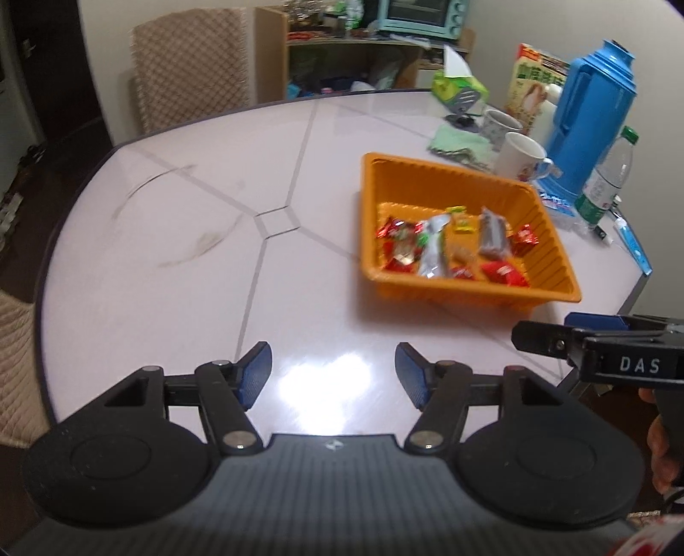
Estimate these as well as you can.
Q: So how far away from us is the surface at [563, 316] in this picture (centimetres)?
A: 35.3 centimetres.
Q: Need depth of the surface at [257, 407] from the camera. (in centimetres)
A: 27.1 centimetres.
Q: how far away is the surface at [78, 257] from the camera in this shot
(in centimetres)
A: 35.0 centimetres.
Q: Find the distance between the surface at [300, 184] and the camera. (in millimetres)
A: 461 millimetres.
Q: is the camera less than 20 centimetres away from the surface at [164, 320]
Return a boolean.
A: False
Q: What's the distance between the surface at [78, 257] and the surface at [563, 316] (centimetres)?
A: 68.9 centimetres.
